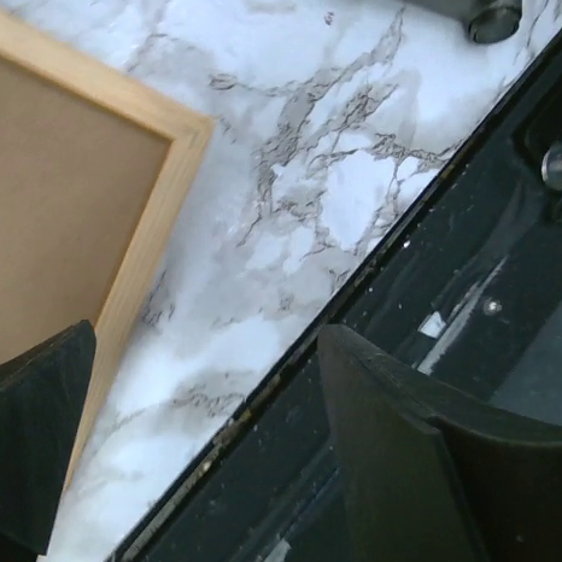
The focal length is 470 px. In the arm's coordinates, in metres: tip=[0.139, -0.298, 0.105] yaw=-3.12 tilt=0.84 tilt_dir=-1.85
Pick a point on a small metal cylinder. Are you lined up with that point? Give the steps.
Small metal cylinder: at (487, 7)
Spot straight below the gripper: (160, 302)
Error right in the picture ≈ 0.172 m
Error up in the picture ≈ 0.153 m
Picture right, in the arm's axes = (cos(yaw), sin(yaw)) = (cos(-3.12), sin(-3.12)) = (-1.000, -0.022)
Picture up, in the arm's axes = (-sin(yaw), cos(yaw)) = (0.022, -1.000)
Move = error right × picture right + error up × picture up = 0.172 × (-1.000, -0.022) + 0.153 × (0.022, -1.000) = (-0.169, -0.157) m
Goal = tip + move = (0.139, -0.298) + (-0.169, -0.157) = (-0.030, -0.455) m
Distance to move = √((-0.169)² + (-0.157)²) = 0.231 m
Lined up (within 0.02 m)? 0.231 ≥ 0.02, so no
